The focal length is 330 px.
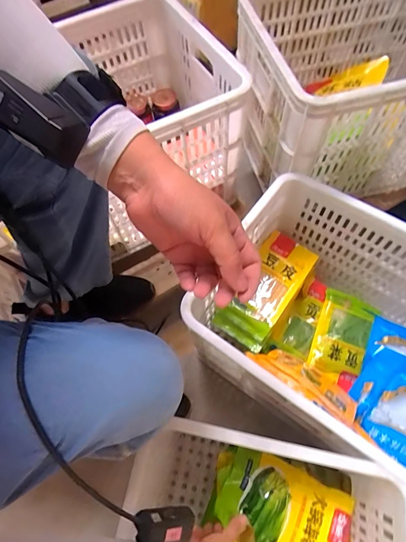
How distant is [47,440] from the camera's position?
269 mm

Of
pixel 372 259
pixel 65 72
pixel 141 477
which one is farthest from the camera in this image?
pixel 372 259

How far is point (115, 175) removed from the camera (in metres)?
0.254

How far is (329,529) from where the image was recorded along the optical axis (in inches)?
20.22

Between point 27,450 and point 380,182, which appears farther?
point 380,182

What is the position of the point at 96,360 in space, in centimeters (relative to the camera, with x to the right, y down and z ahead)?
(-9.3, 7.8, 29.1)

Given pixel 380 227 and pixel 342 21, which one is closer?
pixel 380 227

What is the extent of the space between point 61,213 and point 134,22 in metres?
0.531

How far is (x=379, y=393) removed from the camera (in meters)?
0.617

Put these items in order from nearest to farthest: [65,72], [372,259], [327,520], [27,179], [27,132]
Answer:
[27,132], [65,72], [27,179], [327,520], [372,259]

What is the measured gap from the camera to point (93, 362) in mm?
289

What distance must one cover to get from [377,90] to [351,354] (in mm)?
510

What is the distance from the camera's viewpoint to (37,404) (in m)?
0.267

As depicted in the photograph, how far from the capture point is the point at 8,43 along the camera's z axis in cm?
23.7

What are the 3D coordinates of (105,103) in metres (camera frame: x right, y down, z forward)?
(-0.072, -0.124, 0.246)

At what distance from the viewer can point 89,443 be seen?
28.6cm

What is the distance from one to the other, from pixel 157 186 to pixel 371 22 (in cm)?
73.9

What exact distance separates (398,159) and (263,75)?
311 mm

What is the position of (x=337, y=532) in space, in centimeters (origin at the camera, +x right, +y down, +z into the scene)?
(20.7, 40.1, 51.2)

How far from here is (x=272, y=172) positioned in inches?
27.19

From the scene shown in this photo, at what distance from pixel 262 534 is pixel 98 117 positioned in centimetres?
61.6

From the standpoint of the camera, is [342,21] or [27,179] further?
[342,21]

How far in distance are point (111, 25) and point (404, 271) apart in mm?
761
